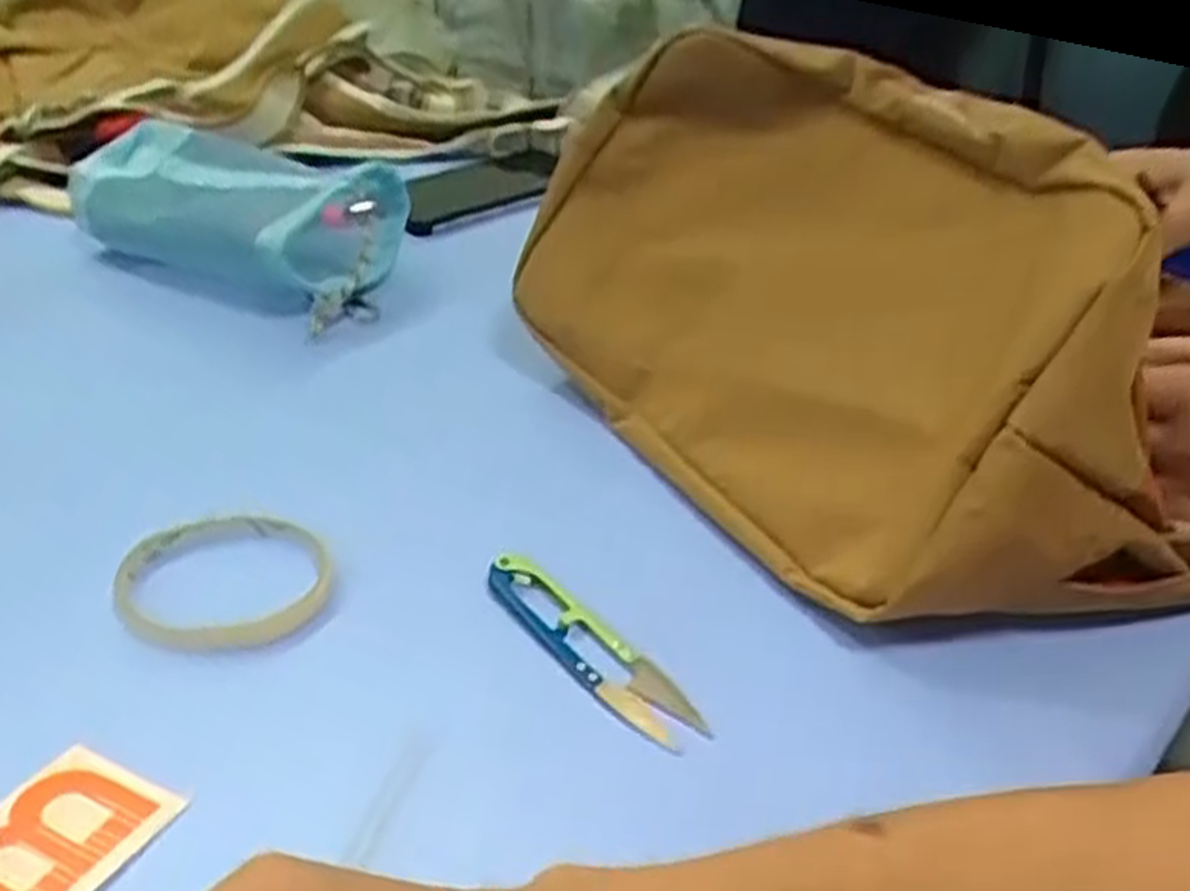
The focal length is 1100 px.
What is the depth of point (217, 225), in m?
0.686
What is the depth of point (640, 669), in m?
0.432
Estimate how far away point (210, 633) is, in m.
0.461
